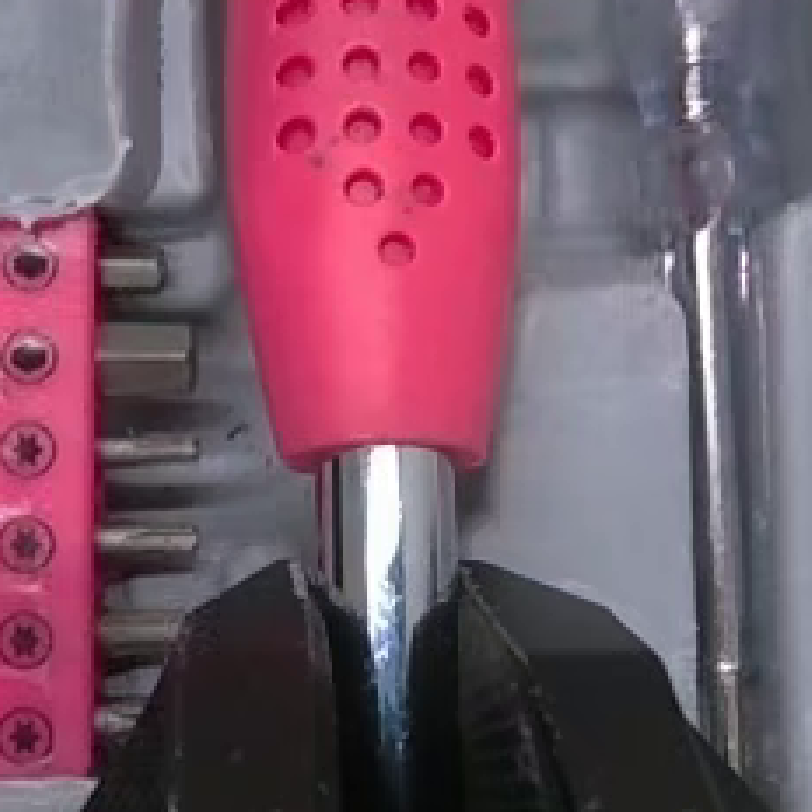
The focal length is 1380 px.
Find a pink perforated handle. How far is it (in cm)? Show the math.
Location: (372, 57)
Edges: (232, 56), (512, 56)
Apparent span = 512 - 232 = 280 px
Real span ≈ 2.1 cm
Depth = focal length * real span / apparent span = 1380 * 2.1 / 280 = 10.3 cm
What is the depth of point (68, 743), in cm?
11.2
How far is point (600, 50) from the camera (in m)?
0.12
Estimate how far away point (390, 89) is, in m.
0.10
